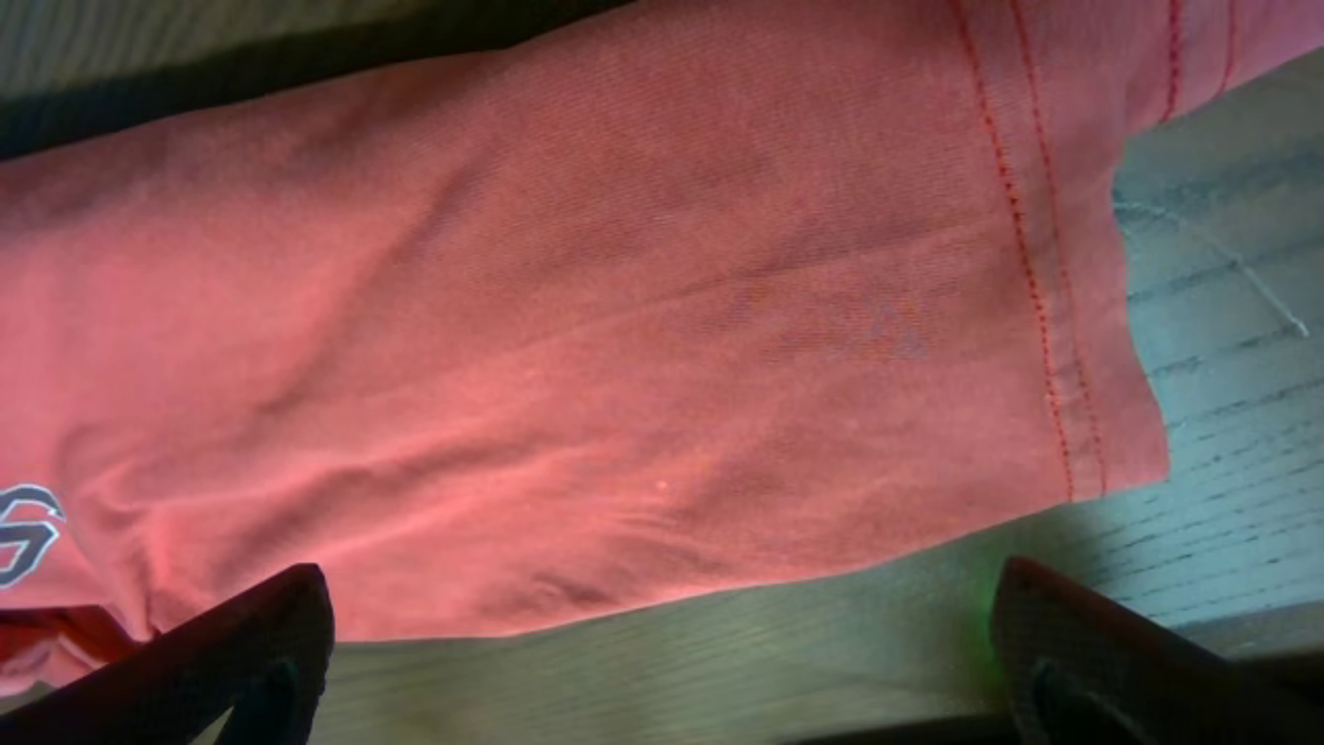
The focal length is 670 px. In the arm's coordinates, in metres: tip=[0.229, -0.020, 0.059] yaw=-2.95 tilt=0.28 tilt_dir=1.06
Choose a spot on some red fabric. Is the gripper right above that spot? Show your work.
Red fabric: at (600, 321)
Where the gripper would land: (709, 364)
Gap right in the picture ≈ -0.023 m
Gap up in the picture ≈ 0.008 m
Picture right, in the arm's axes = (cos(yaw), sin(yaw)) = (cos(-2.95), sin(-2.95)) = (-0.982, -0.190)
Picture up, in the arm's axes = (-sin(yaw), cos(yaw)) = (0.190, -0.982)
Move = gap right · picture right + gap up · picture up = -0.023 · (-0.982, -0.190) + 0.008 · (0.190, -0.982) = (0.024, -0.003) m
New position = tip + move = (0.229, -0.020) + (0.024, -0.003) = (0.253, -0.023) m
Distance to move = √(0.024² + (-0.003)²) = 0.024 m
Lined up (within 0.02 m)? 0.024 ≥ 0.02, so no
